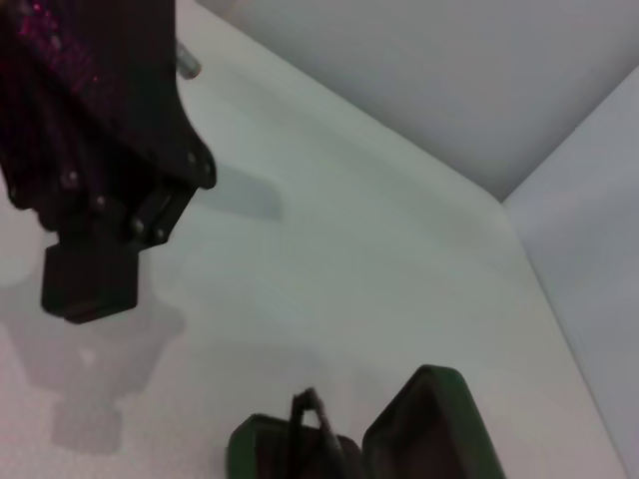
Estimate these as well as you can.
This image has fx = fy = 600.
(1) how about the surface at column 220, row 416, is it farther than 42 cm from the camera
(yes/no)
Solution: No
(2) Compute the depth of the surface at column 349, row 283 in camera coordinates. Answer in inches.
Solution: Approximately 17.2 in
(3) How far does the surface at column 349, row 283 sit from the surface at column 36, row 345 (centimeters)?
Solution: Approximately 22.9 cm
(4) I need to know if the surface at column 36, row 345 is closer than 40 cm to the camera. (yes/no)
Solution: Yes
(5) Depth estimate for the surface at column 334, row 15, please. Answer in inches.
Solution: Approximately 23.6 in
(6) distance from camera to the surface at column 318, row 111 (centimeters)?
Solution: Approximately 62.6 cm
